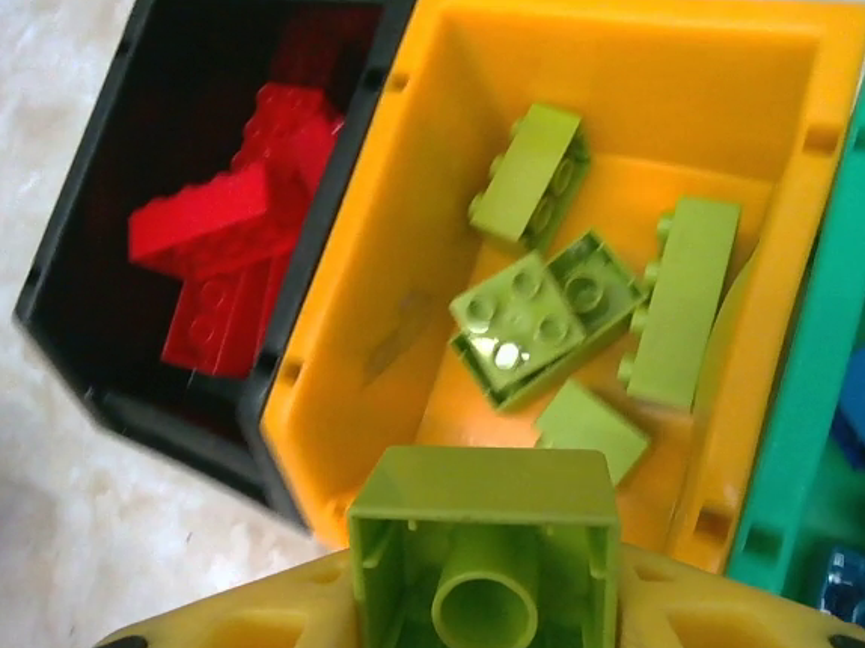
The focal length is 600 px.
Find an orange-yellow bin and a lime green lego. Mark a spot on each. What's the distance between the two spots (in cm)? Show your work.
Orange-yellow bin: at (704, 97), depth ≈ 16.8 cm
Lime green lego: at (487, 547), depth ≈ 7.8 cm
Gap across the image ≈ 11.7 cm
Depth gap = 16.8 − 7.8 = 9.0 cm
Total distance = √(gap across the image² + depth gap²) = √(11.7² + 9.0²) = 14.8 cm
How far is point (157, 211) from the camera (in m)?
0.22
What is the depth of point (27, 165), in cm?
35.0
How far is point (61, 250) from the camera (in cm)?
21.1
